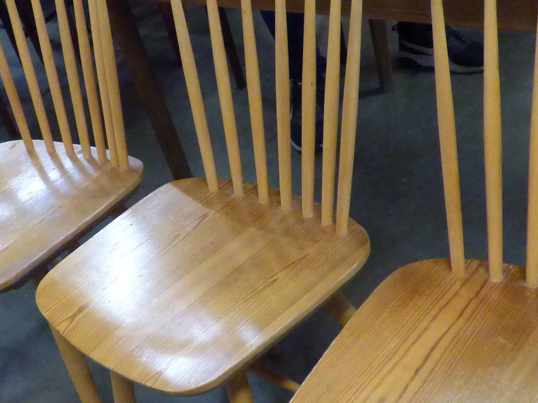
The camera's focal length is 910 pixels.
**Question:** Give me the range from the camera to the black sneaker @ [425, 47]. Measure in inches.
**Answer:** Approximately 85.9 in.

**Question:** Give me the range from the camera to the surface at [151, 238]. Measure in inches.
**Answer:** Approximately 48.2 in.

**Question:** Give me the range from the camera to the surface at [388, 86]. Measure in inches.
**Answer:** Approximately 85.3 in.

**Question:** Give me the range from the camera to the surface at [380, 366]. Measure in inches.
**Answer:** Approximately 37.6 in.

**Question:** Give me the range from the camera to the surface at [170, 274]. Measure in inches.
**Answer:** Approximately 45.5 in.

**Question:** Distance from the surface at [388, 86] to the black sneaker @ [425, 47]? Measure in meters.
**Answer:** 0.132 m

